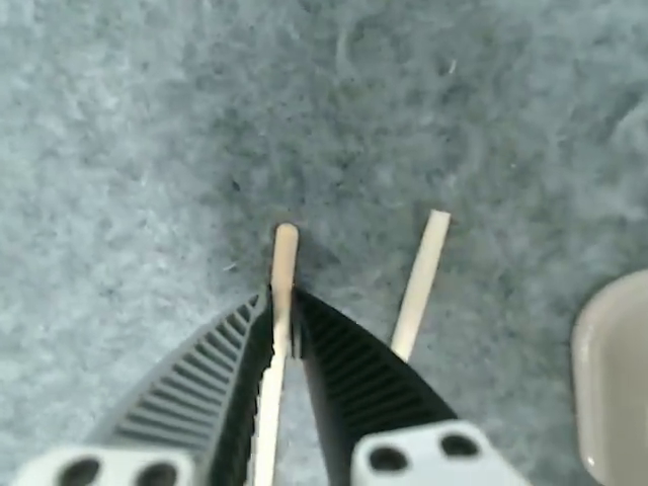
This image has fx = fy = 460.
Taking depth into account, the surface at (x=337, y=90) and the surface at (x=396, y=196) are 32 millimetres apart.
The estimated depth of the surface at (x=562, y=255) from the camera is 128 millimetres.
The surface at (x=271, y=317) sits 120 millimetres from the camera.
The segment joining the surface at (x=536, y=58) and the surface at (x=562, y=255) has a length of 53 millimetres.
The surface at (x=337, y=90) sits 115 millimetres from the camera.
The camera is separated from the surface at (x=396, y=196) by 123 millimetres.
